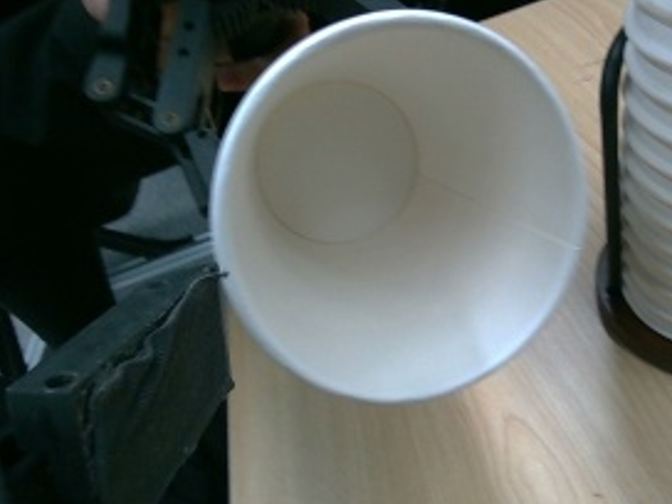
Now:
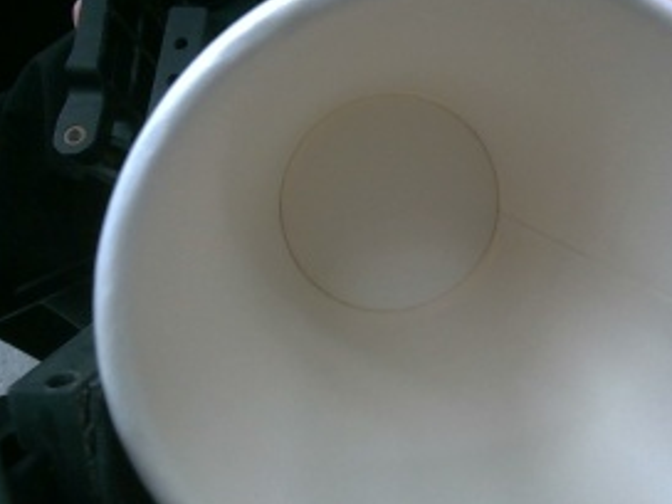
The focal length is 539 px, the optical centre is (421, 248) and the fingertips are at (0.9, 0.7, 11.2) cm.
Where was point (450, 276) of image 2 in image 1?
[382, 217]
